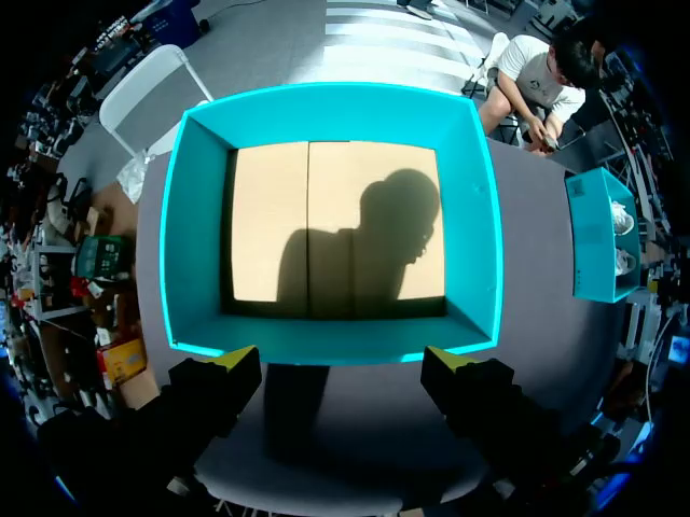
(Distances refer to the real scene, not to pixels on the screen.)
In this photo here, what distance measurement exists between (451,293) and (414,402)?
0.208m

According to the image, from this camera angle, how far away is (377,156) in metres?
0.332

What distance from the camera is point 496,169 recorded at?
0.339 metres

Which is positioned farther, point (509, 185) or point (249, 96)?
point (509, 185)

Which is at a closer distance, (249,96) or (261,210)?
(249,96)

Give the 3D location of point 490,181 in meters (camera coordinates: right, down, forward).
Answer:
(0.161, -0.090, 0.200)

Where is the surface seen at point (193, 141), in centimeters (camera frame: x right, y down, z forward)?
(-20.1, -16.4, 22.5)

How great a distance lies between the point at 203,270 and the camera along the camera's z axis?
0.917 ft

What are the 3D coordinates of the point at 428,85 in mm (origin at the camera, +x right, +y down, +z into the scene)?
(586, -1219, 1125)

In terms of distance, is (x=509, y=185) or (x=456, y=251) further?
(x=509, y=185)

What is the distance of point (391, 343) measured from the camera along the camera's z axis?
0.234 meters

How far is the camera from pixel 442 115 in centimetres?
23.6

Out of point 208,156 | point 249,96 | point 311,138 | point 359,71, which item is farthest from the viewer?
point 359,71

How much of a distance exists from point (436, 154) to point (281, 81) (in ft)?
4.508

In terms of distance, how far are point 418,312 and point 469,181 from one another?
0.673 ft

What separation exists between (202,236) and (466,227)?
0.359 m

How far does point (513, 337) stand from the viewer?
342 mm

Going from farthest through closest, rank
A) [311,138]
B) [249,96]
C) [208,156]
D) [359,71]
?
[359,71] > [311,138] > [208,156] > [249,96]

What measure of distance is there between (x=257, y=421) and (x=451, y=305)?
15.99 inches

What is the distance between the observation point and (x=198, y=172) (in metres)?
0.253

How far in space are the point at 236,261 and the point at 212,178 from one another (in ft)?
0.449

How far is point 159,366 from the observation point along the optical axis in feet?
1.100

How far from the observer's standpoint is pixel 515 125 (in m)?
1.029
